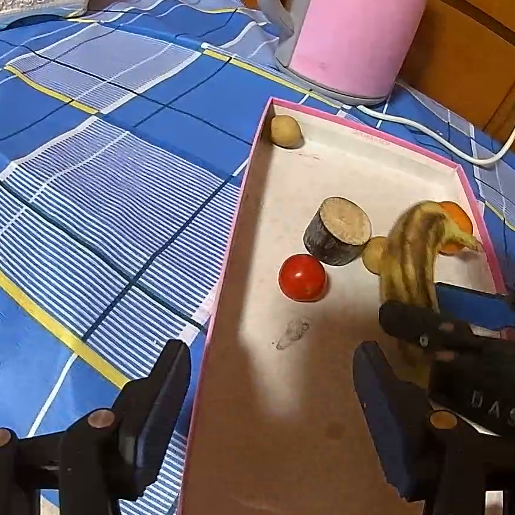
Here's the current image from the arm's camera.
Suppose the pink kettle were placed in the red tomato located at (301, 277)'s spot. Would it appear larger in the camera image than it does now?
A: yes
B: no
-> A: yes
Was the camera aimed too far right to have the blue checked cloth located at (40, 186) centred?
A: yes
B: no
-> A: yes
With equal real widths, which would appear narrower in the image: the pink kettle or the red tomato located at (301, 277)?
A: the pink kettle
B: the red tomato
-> A: the pink kettle
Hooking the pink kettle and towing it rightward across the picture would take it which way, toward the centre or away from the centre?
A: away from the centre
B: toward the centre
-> A: away from the centre
